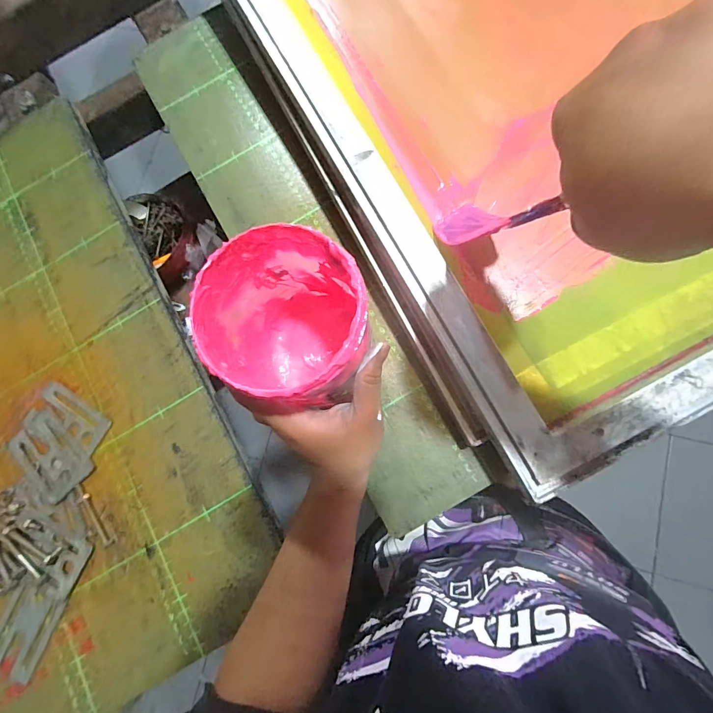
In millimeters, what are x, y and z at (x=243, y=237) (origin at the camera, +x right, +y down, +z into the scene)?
(-64, -67, 214)

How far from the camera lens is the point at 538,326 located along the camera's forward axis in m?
0.306

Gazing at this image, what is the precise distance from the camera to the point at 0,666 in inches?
12.92

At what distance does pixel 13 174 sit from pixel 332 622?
0.559m

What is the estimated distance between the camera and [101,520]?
34.0 cm

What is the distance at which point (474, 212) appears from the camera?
318 mm

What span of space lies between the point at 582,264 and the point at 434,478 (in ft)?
0.700

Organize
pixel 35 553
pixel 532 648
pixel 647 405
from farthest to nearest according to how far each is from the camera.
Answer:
pixel 35 553 > pixel 647 405 > pixel 532 648

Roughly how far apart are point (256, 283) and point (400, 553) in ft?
0.971

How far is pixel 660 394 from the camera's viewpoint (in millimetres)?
269

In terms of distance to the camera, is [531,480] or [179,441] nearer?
[531,480]

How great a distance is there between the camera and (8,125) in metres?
0.451

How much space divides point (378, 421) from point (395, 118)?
27.4 cm

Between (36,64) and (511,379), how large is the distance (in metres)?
0.670

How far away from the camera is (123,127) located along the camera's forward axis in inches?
20.32

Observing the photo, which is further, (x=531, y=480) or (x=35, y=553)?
(x=35, y=553)

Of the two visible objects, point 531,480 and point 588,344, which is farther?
point 588,344

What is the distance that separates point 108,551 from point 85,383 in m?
0.156

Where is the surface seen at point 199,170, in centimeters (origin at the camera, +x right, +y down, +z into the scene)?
(-16.6, -19.7, 39.9)

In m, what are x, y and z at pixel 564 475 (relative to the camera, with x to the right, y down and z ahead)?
(0.149, 0.085, 0.271)

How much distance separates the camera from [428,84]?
0.352m

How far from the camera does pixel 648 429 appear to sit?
26.8cm

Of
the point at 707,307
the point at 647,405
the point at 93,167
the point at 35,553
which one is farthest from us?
the point at 93,167
